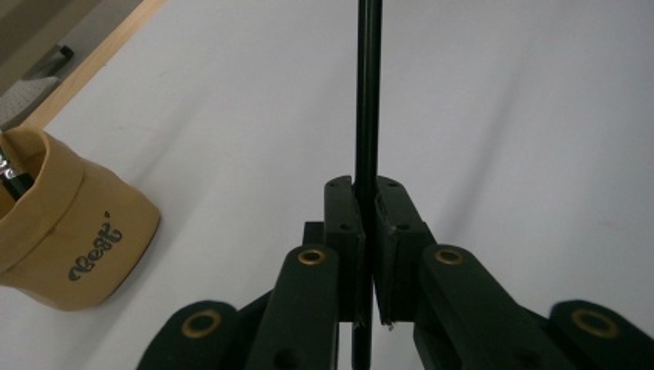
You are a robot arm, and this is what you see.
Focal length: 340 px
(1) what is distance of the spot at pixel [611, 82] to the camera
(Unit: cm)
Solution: Approximately 17.1 cm.
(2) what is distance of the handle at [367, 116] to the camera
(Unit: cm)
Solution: Approximately 8.5 cm.
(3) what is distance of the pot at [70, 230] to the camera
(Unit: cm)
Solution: Approximately 16.8 cm.
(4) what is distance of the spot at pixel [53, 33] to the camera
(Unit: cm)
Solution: Approximately 112.2 cm.
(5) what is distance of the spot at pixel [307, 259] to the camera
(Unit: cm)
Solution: Approximately 7.0 cm.
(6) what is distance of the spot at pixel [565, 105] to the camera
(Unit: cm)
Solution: Approximately 17.3 cm.
